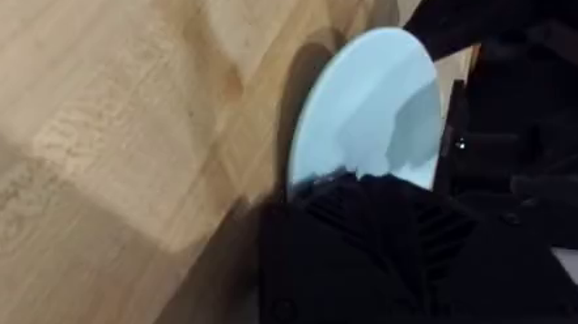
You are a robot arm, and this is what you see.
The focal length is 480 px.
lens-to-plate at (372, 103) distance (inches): 8.0
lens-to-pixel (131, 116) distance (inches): 4.5
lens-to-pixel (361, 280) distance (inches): 5.5
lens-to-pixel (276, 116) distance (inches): 6.9
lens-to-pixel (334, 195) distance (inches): 6.9
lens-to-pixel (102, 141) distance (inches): 4.2
